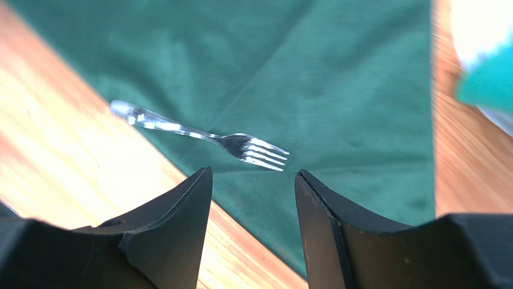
Operator: If I wanted my jaws lined up with the silver fork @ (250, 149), how far would I slide sideways, in cm?
Robot: Left by 0.2 centimetres.
Operator: How far ahead of the fingertips, along the gripper's axis, is the silver fork, in cm?
Robot: 6.6 centimetres.
